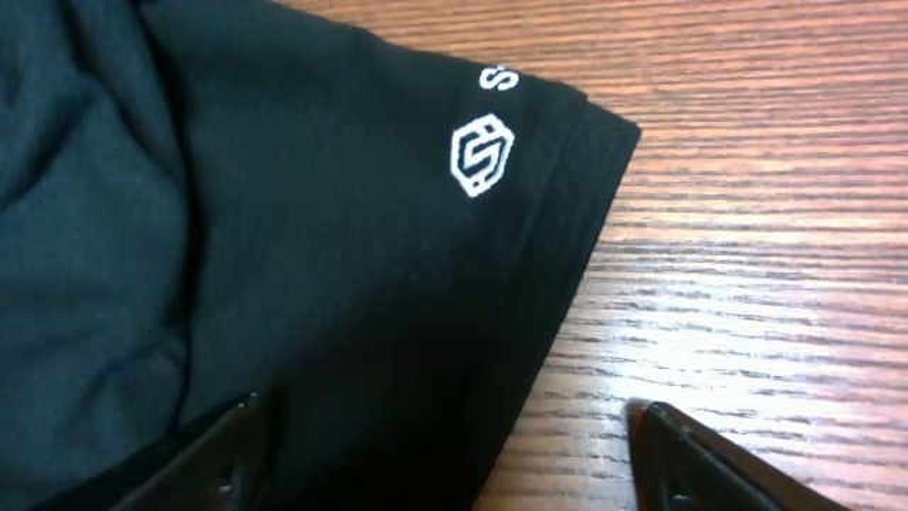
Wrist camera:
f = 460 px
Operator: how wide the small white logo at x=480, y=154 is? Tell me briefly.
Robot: Close to 0.7 inches.
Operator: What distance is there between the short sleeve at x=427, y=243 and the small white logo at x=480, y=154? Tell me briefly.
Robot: Somewhere around 1.0 inches.
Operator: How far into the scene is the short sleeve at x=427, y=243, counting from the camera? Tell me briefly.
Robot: Roughly 4.4 inches from the viewpoint.
